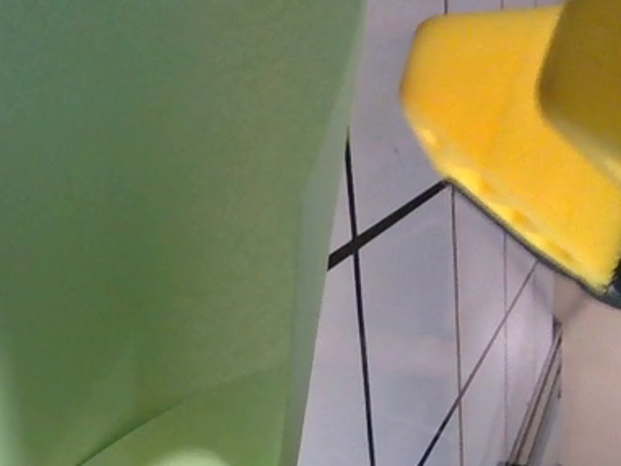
Tell me the distance from the viewpoint to the paper located at (101, 172). Roughly is fine.
=> around 97 mm
Okay, the point at (358, 437) versus the point at (247, 291): which one's closer to the camera?
=> the point at (247, 291)
What's the length of the vector from the paper located at (101, 172) to the point at (527, 153)? Roughly is fine.
=> around 77 mm
Is the separation between the point at (503, 216) and the camera under 70 mm?
=> nope
What's nearer the camera in this picture, the point at (278, 30) or the point at (121, 192)?
=> the point at (121, 192)
Tell me the distance between the camera and the point at (260, 455). Roughly is fine.
=> around 132 mm
